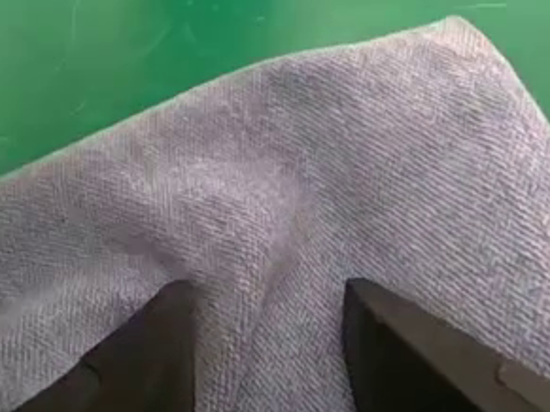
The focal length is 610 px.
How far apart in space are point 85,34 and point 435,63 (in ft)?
0.306

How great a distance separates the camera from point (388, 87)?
0.137 metres

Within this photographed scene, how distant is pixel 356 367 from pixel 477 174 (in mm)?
50

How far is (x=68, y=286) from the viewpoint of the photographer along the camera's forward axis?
0.113m

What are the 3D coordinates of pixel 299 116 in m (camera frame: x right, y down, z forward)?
(0.005, -0.020, 0.137)

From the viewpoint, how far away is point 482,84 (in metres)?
0.138

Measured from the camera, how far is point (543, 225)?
11.7 centimetres

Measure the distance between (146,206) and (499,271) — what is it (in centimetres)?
6.6

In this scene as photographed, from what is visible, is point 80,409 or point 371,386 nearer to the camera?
point 80,409

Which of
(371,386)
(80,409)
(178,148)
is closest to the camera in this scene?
(80,409)

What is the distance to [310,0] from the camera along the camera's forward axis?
0.584ft

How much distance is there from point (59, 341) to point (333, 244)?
0.055 metres

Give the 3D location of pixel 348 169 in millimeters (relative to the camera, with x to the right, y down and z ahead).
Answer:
(15, -8, 131)

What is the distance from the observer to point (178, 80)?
15.9 cm

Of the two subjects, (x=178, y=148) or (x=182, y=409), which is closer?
(x=182, y=409)

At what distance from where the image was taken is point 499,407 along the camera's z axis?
0.065 meters

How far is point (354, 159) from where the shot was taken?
131 mm

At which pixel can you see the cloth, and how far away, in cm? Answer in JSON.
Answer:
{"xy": [394, 199], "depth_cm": 12.5}
